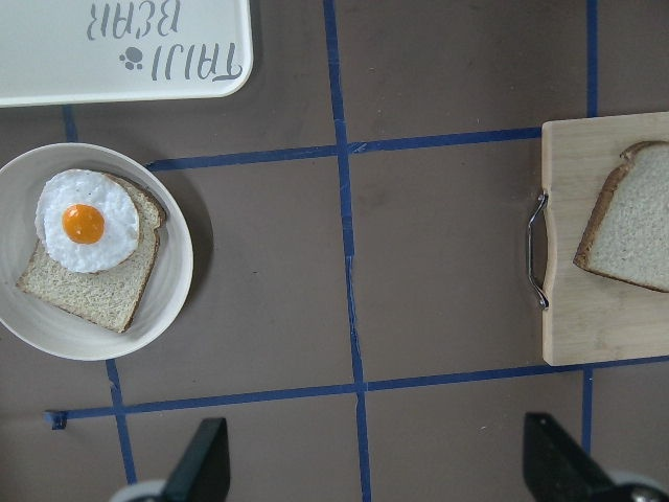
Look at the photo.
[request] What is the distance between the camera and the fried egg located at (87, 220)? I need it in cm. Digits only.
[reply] 42.6
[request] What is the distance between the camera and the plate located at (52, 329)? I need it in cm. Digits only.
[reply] 46.0
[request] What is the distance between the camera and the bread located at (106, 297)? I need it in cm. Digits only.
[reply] 45.1
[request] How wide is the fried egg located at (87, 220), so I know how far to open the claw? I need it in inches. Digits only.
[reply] 3.6
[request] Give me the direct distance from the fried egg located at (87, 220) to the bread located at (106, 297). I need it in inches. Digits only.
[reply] 2.9
